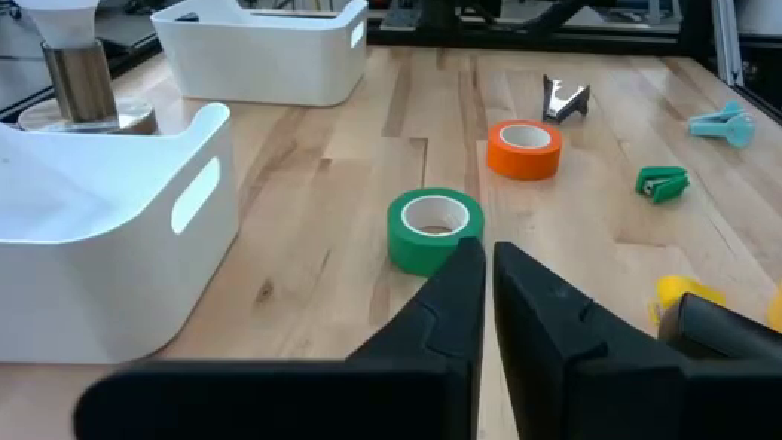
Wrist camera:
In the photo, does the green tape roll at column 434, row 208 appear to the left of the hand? Yes.
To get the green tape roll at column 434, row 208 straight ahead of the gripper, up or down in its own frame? down
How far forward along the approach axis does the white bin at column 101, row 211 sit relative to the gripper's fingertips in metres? 0.196
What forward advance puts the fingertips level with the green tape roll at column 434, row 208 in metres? 0.195
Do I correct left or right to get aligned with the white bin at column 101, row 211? left
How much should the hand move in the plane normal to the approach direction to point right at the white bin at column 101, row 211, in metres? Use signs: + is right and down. [-0.241, 0.076]
